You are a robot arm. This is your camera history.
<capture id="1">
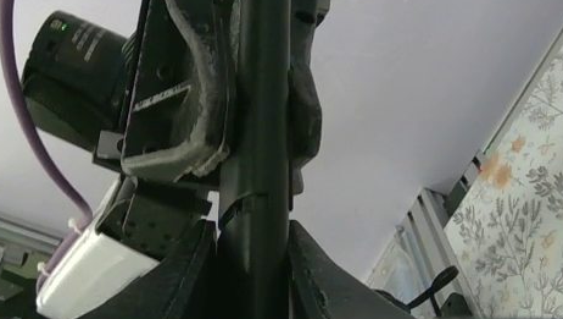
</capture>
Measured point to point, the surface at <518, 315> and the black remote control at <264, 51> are 448mm apart.
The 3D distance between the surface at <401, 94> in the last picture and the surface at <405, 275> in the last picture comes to 242mm.
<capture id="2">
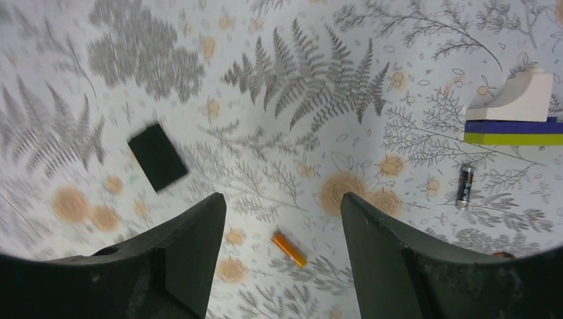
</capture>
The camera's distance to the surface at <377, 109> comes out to 272mm.
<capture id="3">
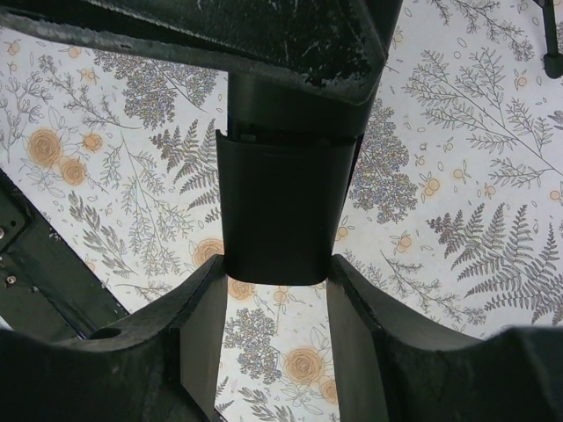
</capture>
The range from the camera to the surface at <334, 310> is 89mm.
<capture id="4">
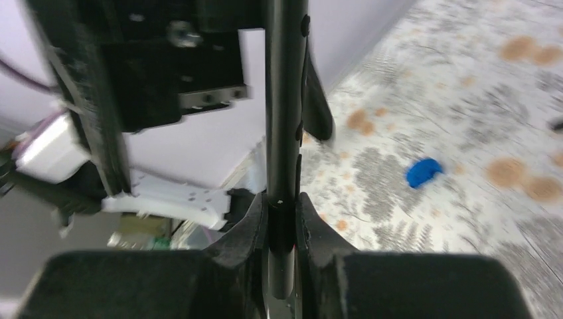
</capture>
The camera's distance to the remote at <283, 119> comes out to 104mm.
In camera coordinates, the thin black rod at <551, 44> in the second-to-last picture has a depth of 319mm.
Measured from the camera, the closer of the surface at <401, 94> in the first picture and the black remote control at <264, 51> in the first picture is the black remote control at <264, 51> in the first picture.
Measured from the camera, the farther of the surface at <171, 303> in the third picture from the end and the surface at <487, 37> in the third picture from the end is the surface at <487, 37> in the third picture from the end.
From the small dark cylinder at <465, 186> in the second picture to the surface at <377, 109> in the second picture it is 110mm.
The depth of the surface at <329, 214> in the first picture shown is 794mm.
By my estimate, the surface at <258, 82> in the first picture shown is 127mm from the camera.
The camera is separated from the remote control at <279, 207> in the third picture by 120mm.
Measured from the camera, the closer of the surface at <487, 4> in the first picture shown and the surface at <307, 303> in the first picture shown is the surface at <307, 303> in the first picture shown.
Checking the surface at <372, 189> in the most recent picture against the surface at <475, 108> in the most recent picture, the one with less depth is the surface at <475, 108> in the most recent picture.
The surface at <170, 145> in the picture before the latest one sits 385mm from the camera.
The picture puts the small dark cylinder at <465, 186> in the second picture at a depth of 267mm.
